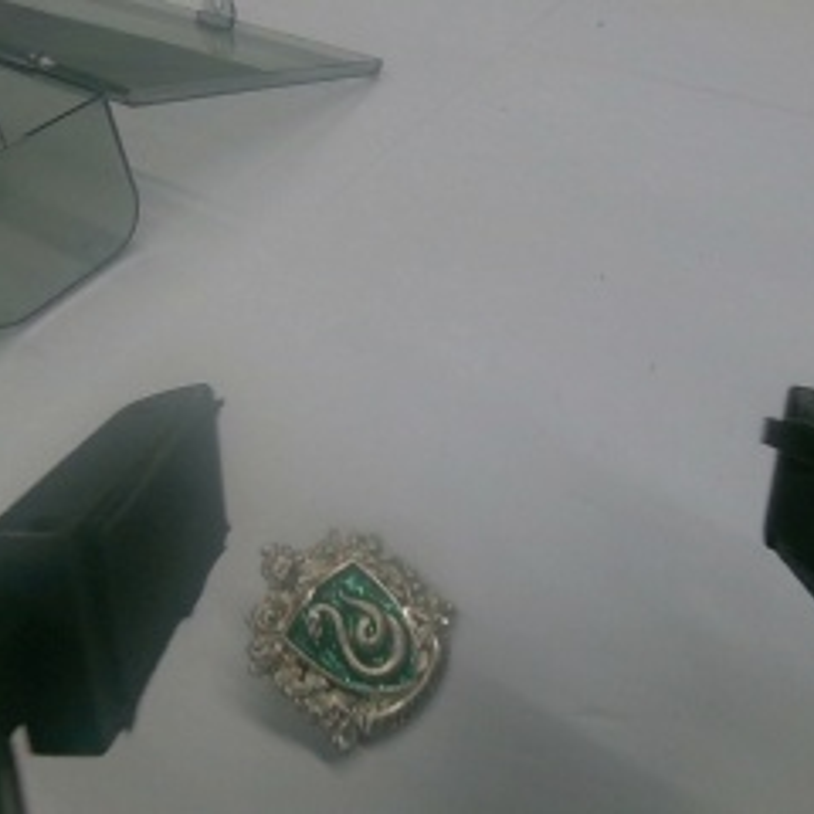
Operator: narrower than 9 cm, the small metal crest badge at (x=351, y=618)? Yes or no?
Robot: yes
